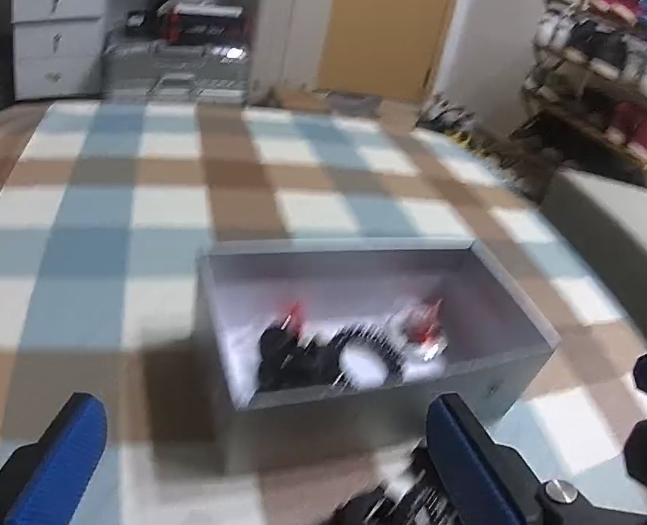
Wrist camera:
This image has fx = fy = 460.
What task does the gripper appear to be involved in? Moving small items into or out of a box
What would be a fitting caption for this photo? A gripper reaches toward an open grey box holding small black and red items on a checked tablecloth.
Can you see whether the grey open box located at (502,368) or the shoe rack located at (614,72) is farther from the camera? shoe rack
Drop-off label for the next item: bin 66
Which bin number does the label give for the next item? The label says the next item should go in bin 66.
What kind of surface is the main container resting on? A table with a checked cloth
